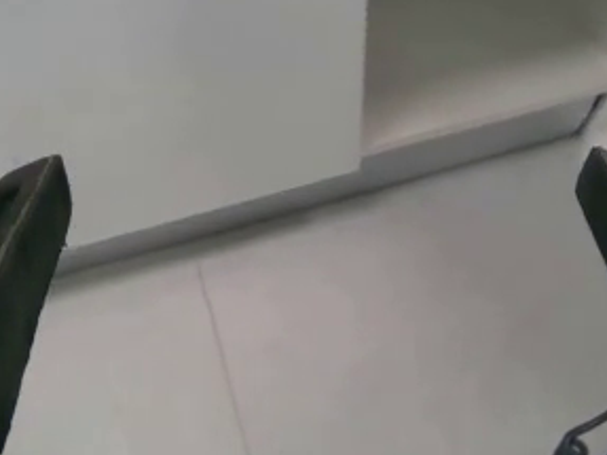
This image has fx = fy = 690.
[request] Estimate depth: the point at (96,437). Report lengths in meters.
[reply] about 0.728 meters
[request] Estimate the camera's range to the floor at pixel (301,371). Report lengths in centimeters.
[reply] about 77.0 centimeters
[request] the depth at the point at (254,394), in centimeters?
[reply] about 75.5 centimeters
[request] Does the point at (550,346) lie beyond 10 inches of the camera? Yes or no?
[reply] yes
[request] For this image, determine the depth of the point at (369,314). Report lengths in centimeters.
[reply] about 81.3 centimeters
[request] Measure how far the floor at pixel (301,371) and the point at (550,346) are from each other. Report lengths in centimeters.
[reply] about 27.9 centimeters
